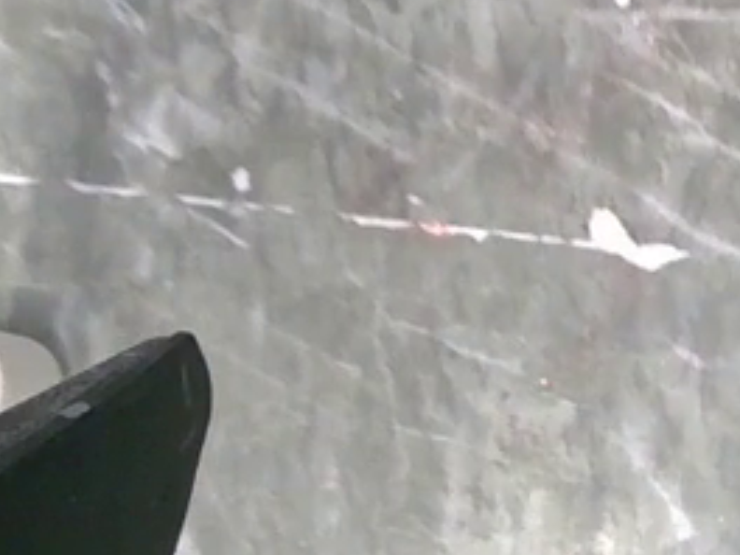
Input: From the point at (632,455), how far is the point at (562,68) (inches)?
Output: ~5.1 inches
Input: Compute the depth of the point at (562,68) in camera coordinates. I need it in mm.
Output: Maybe 396 millimetres.
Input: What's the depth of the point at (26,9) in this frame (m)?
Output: 0.457 metres or so.
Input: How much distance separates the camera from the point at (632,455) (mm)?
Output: Looks like 376 millimetres.
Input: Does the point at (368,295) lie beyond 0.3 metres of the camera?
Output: yes
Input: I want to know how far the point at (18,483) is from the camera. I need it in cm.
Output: About 10.9 centimetres.
